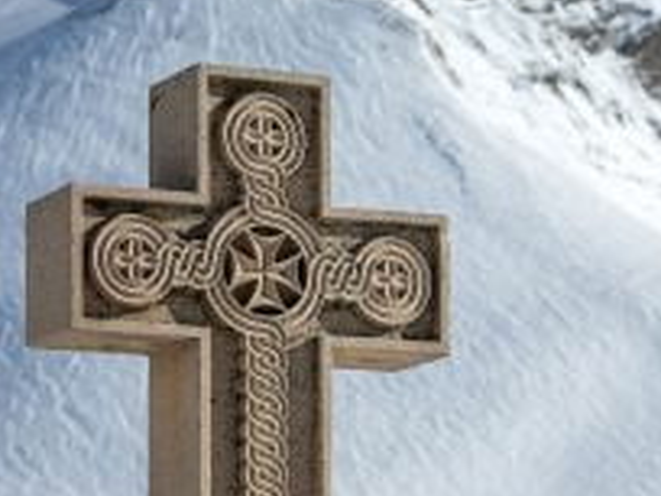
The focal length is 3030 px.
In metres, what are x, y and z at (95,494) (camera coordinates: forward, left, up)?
(47.55, 3.65, -3.84)

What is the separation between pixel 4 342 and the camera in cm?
5142

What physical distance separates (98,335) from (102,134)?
49.2 m

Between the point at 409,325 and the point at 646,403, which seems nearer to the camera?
the point at 409,325

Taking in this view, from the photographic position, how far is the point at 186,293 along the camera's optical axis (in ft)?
31.8

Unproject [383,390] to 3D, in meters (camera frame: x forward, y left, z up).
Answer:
(52.23, -0.92, -2.45)

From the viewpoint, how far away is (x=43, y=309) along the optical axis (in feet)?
31.8

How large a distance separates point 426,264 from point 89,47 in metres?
53.1

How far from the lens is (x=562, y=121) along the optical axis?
75463 millimetres

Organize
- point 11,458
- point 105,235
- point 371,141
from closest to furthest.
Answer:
1. point 105,235
2. point 11,458
3. point 371,141

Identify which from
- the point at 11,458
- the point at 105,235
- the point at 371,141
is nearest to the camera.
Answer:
the point at 105,235

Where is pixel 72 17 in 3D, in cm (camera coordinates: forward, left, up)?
(6591, 552, 495)

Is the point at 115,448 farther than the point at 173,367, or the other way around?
the point at 115,448

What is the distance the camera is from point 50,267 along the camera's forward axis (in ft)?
31.8

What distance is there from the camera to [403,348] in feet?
33.0

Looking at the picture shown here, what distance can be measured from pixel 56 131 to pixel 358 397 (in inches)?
404

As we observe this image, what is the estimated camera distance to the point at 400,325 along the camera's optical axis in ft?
33.1

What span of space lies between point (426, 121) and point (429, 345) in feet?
170

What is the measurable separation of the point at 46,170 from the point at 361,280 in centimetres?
4738

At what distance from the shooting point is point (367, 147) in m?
60.5

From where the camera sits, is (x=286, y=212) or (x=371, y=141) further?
(x=371, y=141)

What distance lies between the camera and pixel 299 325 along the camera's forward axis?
387 inches

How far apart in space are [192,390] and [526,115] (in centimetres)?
6374
